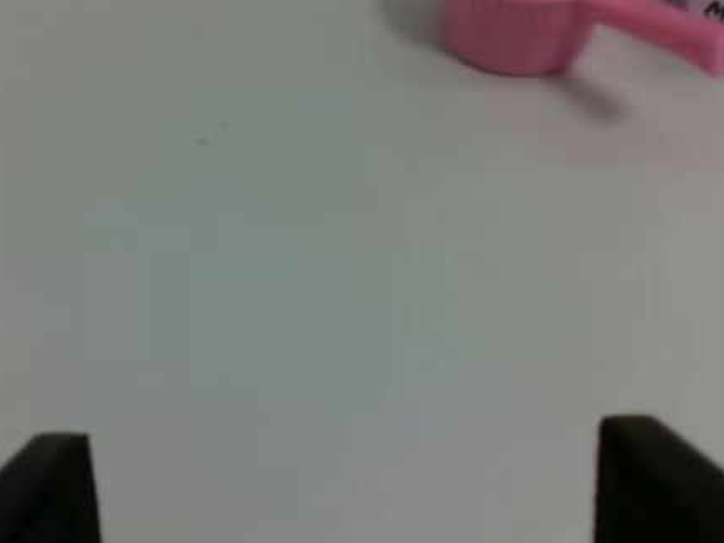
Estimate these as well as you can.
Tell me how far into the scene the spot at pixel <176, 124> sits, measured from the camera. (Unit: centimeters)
50.1 centimeters
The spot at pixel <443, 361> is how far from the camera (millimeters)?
424 millimeters
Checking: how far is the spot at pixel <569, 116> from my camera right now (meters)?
0.520 meters
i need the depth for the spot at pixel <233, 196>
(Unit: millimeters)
474 millimeters
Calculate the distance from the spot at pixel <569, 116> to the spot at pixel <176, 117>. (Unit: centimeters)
19.9 centimeters
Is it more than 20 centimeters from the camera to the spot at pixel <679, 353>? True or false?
true
